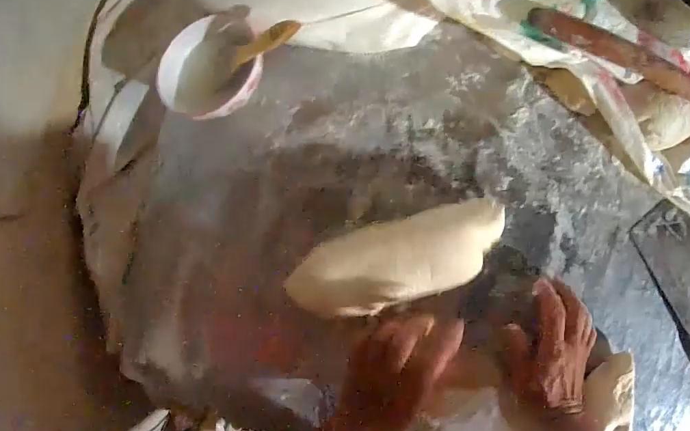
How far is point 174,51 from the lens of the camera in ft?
1.50

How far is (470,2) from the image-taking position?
0.39 m

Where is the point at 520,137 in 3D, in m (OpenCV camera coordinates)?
(0.204, -0.097, 0.463)

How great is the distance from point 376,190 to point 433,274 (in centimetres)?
13.3

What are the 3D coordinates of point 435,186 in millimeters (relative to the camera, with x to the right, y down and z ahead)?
(103, -34, 477)

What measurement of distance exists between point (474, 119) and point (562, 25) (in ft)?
0.51

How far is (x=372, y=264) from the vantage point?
15.86 inches

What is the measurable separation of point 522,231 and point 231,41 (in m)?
0.41

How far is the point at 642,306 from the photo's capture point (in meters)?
0.43

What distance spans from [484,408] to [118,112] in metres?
0.67

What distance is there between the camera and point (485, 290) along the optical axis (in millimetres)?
452

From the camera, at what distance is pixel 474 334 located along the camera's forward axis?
1.463 feet

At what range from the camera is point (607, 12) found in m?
0.37

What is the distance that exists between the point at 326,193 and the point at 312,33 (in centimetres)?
19.5

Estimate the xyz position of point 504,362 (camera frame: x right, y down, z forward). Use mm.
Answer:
(178, 165, 430)

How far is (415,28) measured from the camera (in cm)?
46.9

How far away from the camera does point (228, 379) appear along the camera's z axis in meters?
0.54
